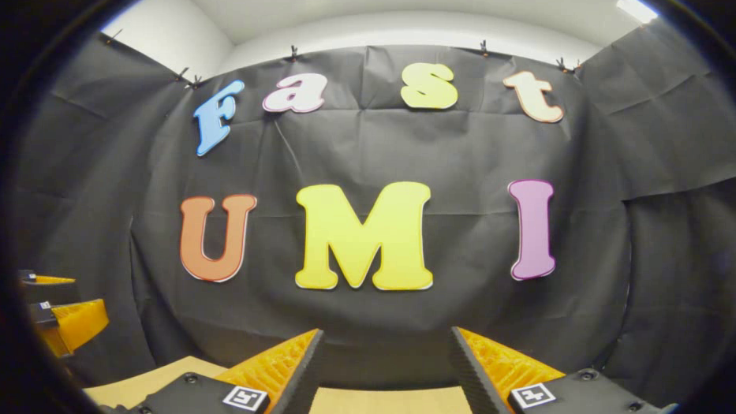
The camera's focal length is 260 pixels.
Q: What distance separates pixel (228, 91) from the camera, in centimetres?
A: 86.6 cm.
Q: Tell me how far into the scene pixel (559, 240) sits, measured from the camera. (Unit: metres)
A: 0.626 m.
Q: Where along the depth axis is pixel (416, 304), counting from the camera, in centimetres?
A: 61.1 cm.
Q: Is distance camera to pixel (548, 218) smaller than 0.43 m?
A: Nope.
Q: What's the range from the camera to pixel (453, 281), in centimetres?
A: 61.9 cm.
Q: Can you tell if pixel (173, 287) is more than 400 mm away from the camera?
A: Yep.
